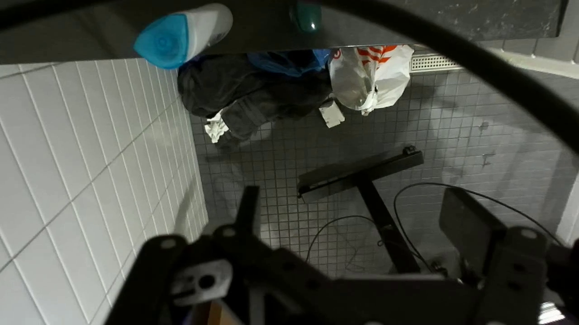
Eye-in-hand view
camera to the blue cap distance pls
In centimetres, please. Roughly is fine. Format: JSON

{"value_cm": 26}

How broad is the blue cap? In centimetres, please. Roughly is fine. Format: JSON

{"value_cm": 4}

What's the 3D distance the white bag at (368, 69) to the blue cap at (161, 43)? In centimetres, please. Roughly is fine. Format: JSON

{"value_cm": 102}

